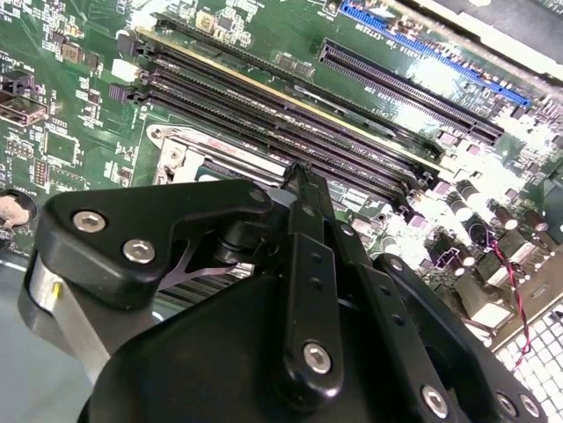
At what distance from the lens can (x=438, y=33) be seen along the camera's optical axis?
0.083 metres

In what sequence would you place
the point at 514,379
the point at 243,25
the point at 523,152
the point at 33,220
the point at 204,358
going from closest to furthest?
the point at 204,358, the point at 514,379, the point at 243,25, the point at 523,152, the point at 33,220

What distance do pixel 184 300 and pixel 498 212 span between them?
196 millimetres

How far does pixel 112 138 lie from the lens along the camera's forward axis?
17.9 cm

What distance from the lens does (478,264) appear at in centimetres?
20.5

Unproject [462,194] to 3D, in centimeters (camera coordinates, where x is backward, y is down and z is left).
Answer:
(-18.3, -0.8, -9.6)

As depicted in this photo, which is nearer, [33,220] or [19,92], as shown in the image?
[19,92]

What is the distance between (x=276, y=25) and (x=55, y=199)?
0.378 ft

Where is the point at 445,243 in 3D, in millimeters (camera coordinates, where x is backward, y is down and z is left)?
(-194, 20, -93)

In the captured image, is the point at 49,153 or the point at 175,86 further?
the point at 49,153

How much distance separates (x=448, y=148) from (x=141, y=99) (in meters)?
0.148

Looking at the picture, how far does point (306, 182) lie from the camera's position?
0.489ft

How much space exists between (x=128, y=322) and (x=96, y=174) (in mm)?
144

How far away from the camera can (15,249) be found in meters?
0.223

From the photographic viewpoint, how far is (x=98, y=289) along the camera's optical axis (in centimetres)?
7.1

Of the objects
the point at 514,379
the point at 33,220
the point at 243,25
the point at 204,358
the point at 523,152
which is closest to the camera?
the point at 204,358

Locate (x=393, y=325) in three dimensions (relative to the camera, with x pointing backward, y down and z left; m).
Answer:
(-0.082, 0.028, -0.027)

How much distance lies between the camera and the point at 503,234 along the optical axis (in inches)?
7.69

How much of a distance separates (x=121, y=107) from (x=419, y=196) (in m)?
0.152

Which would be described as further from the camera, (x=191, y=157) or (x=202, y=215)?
(x=191, y=157)

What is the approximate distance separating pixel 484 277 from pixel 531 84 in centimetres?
14.1

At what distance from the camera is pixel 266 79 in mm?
138

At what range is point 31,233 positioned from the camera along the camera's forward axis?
8.46 inches
